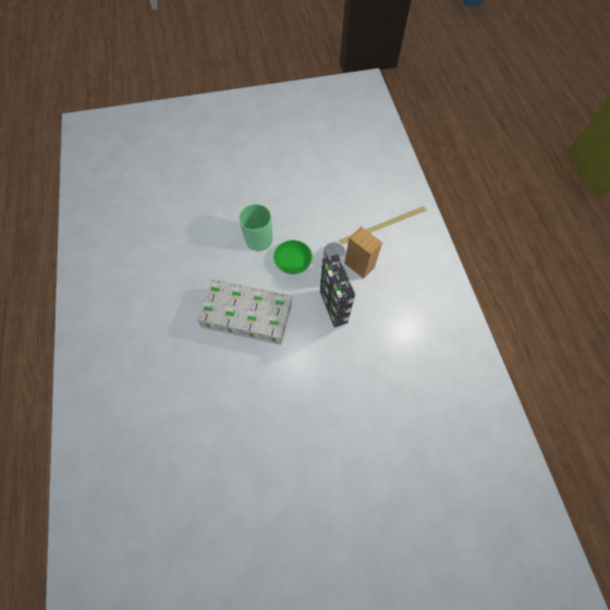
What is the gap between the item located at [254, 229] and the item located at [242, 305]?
5.2 inches
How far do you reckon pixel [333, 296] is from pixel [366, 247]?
6.3 inches
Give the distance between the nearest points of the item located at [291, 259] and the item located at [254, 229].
1.0 inches
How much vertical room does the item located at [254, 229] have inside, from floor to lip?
4.0 inches
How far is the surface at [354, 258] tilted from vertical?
0°
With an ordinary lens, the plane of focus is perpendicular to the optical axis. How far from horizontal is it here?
25°
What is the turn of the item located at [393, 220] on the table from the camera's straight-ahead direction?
64°
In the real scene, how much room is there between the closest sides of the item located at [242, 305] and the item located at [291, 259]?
2.9 inches
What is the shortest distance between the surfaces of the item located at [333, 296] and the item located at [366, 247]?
3.0 inches
